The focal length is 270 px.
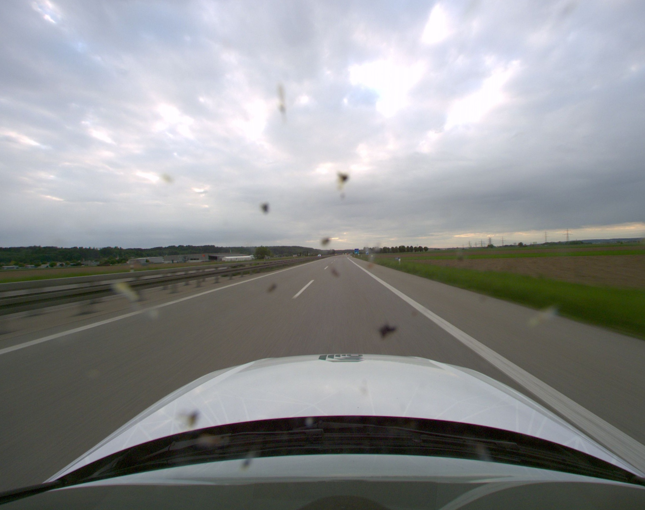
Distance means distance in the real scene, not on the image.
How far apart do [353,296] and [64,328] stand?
7.24 m

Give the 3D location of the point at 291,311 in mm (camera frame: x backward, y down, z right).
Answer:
(-7122, 1457, -780)

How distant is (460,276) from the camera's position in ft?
40.9

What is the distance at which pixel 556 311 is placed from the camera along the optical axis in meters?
6.39

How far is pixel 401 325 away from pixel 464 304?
3187mm

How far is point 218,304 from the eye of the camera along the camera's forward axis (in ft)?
27.5

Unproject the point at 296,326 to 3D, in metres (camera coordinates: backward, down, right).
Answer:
(-5.81, 1.49, -0.54)

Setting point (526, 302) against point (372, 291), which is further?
point (372, 291)

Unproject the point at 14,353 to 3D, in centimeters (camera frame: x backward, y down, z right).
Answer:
(-445, 150, -474)

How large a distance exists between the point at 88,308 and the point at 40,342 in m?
4.46

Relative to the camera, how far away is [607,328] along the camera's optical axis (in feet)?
16.3

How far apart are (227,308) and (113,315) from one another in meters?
2.71

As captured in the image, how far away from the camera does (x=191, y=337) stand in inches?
200

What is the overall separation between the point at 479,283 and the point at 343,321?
25.1 feet

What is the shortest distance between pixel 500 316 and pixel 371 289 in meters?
5.39

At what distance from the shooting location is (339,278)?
53.1ft

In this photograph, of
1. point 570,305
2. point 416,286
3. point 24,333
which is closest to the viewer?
point 24,333

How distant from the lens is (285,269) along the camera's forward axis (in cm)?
2622

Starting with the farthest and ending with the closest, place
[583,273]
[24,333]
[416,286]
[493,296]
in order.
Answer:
[583,273], [416,286], [493,296], [24,333]

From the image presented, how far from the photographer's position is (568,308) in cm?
632

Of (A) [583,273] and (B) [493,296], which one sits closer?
(B) [493,296]

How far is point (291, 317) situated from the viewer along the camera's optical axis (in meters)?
6.44

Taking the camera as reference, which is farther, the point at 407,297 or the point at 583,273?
the point at 583,273
